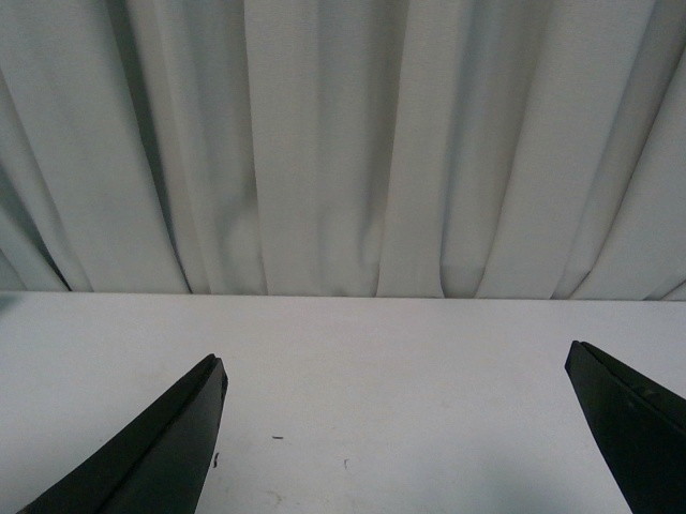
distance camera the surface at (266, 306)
Depth: 54.1cm.
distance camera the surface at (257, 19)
Depth: 35.3cm.
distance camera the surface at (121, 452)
Depth: 6.9cm.
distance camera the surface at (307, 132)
Depth: 40.6cm.
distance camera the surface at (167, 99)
Depth: 41.9cm.
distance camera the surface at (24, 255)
Depth: 53.4cm.
